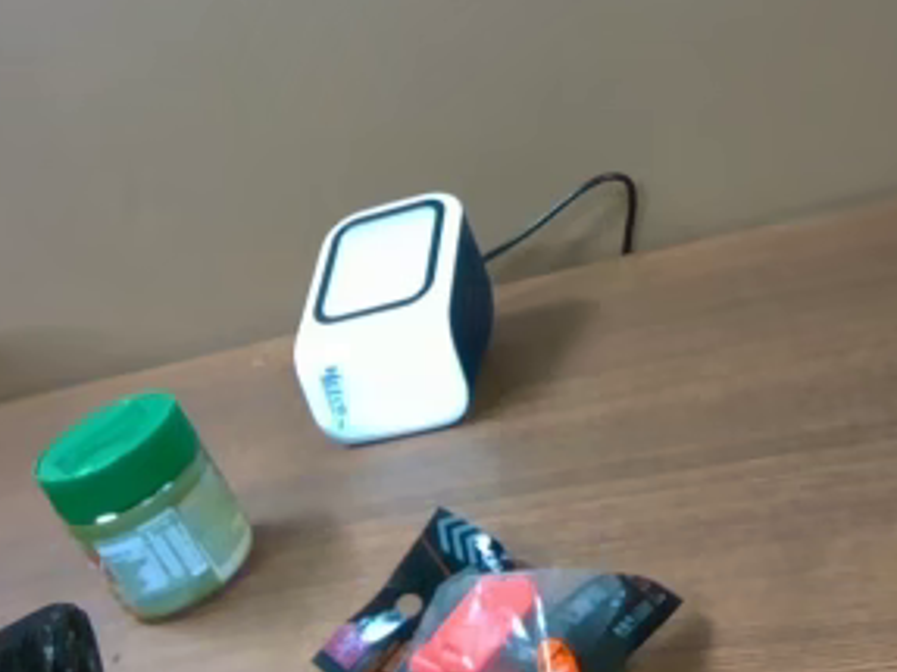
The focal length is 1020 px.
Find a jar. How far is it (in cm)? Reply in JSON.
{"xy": [132, 479], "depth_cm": 42.6}
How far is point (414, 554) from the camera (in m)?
0.402
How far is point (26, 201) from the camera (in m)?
0.703
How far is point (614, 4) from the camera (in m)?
0.584
